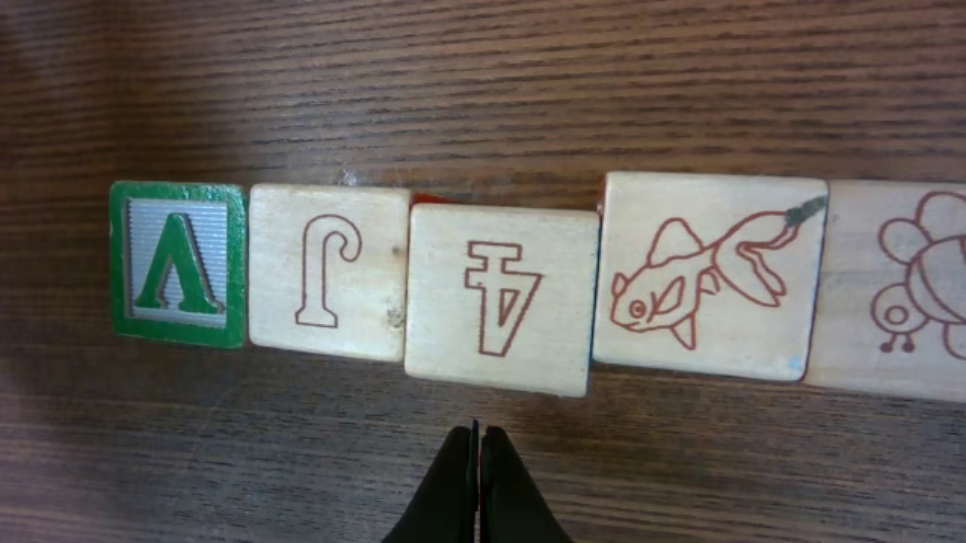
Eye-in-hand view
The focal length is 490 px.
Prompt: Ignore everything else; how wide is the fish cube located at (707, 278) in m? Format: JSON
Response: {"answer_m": 0.030}

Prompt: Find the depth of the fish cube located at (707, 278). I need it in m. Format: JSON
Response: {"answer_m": 0.070}

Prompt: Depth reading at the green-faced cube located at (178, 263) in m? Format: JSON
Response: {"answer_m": 0.089}

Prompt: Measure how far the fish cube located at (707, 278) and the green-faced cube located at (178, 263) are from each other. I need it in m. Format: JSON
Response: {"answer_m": 0.090}

